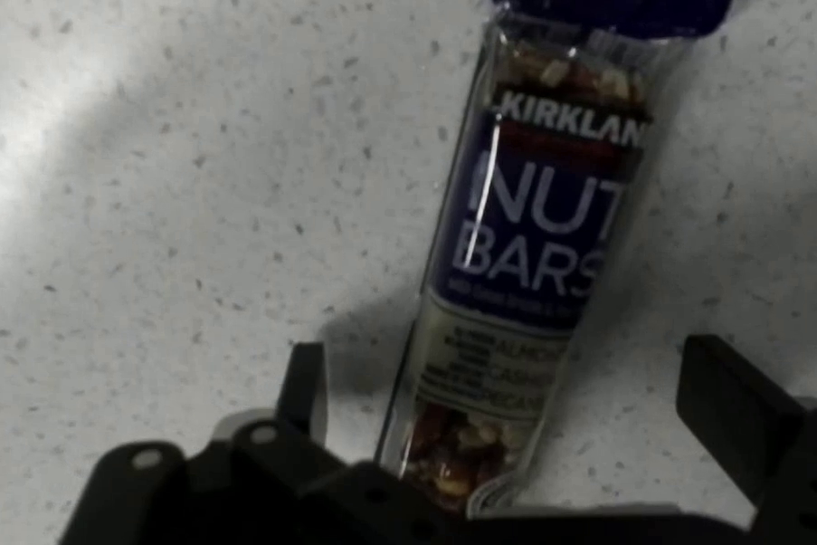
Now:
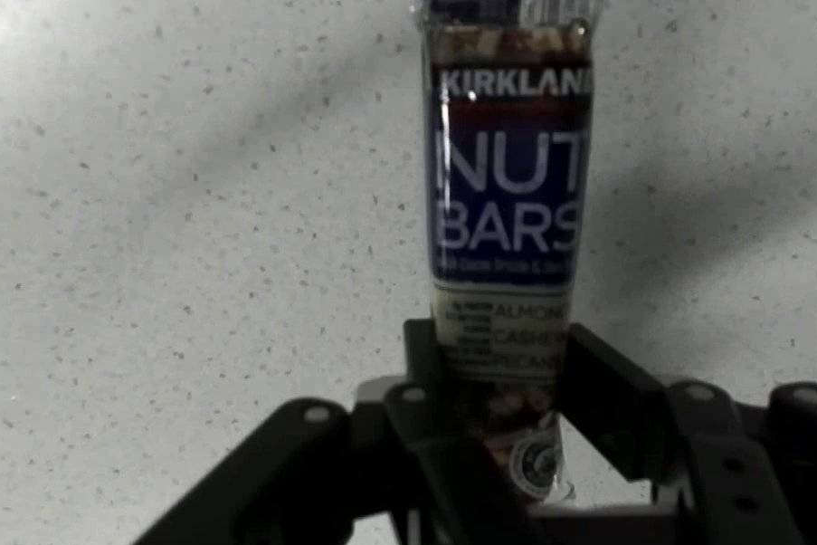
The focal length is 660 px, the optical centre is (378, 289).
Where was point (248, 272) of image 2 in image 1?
hidden
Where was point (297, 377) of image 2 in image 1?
hidden
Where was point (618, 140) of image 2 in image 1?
out of view
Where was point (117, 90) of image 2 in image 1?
[77, 182]
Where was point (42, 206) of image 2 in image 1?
[5, 349]
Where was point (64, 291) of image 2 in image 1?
[51, 454]
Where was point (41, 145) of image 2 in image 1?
out of view
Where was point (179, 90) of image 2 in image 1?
[159, 169]
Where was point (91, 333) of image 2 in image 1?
hidden
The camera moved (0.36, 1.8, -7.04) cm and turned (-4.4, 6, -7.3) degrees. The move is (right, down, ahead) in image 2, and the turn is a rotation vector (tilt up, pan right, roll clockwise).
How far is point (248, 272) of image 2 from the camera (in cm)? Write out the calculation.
Match in image 1: hidden, so can't triangulate
Depth ≈ 23.8 cm
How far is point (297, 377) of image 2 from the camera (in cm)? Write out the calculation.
Match in image 1: hidden, so can't triangulate
Depth ≈ 25.7 cm
